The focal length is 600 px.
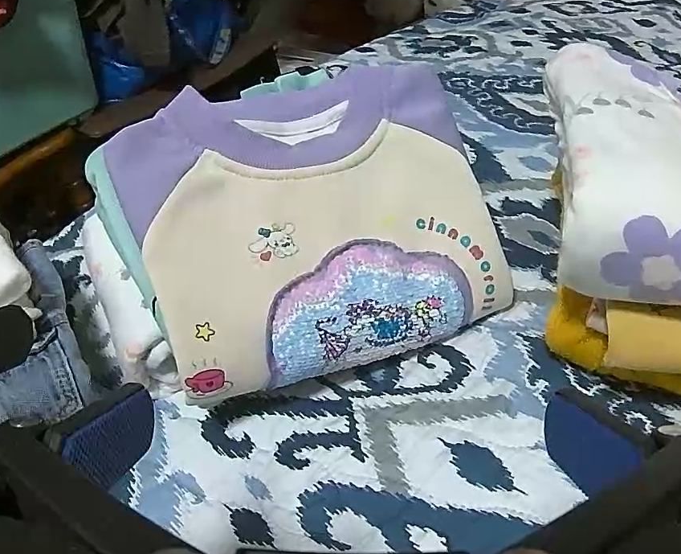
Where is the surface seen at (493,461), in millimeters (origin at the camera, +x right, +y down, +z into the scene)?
(86, 105, 322)

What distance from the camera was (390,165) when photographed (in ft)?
1.291

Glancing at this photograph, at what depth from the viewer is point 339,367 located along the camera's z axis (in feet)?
1.199

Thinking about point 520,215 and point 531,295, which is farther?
point 520,215

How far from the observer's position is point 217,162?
1.194ft

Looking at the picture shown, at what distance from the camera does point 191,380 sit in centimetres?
32.8

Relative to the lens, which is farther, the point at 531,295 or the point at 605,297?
the point at 531,295

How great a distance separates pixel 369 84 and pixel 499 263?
153 millimetres

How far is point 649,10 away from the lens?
30.77 inches

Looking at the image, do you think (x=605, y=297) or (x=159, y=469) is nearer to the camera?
(x=605, y=297)

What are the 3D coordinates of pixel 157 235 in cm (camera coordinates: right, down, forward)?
(-10.6, -2.4, 33.7)

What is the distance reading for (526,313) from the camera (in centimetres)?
40.2

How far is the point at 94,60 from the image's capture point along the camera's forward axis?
41.49 inches

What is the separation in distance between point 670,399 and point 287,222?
26.3cm

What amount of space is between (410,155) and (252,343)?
165 millimetres

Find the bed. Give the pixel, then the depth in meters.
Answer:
(397, 461), 0.335 meters

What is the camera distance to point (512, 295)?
0.399 meters

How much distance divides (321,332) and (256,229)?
7.3 centimetres
